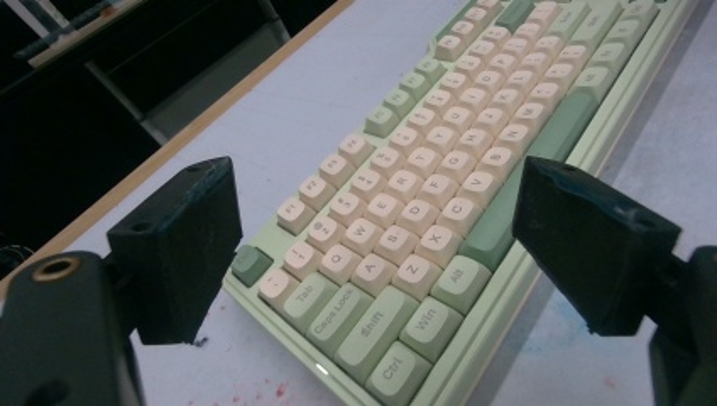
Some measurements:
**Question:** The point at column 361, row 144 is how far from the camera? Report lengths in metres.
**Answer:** 0.230 m.

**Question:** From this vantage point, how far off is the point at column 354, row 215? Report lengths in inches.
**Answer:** 7.9 in.

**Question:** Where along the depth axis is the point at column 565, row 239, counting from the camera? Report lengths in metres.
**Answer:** 0.085 m.

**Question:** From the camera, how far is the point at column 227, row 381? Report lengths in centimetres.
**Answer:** 19.8 cm.

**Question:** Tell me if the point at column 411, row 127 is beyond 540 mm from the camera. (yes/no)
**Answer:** No.

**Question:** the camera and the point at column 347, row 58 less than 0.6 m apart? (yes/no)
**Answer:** Yes.

